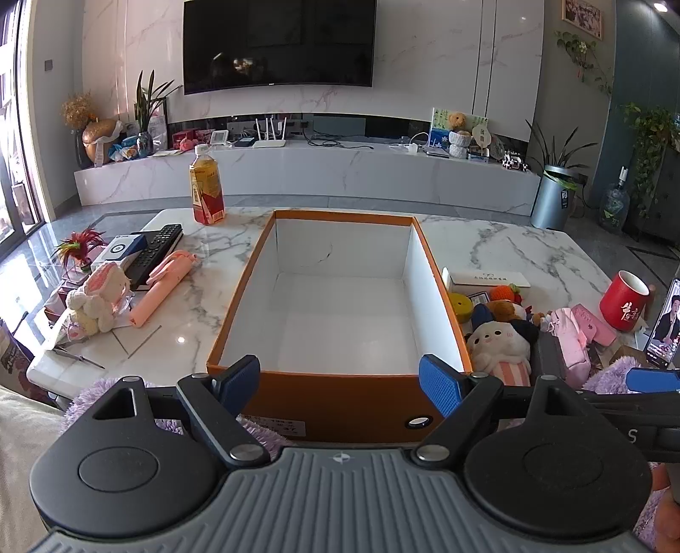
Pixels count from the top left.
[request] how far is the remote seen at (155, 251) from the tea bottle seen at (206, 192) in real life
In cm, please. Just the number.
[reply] 18.0
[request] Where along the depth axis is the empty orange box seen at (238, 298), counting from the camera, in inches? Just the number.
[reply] 11.9
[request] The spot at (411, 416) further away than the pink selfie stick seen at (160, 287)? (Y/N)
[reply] N
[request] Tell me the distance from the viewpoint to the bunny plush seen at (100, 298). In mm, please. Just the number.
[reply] 360
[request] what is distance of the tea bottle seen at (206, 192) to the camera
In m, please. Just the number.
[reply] 0.620
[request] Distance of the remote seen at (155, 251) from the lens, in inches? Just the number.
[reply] 20.4
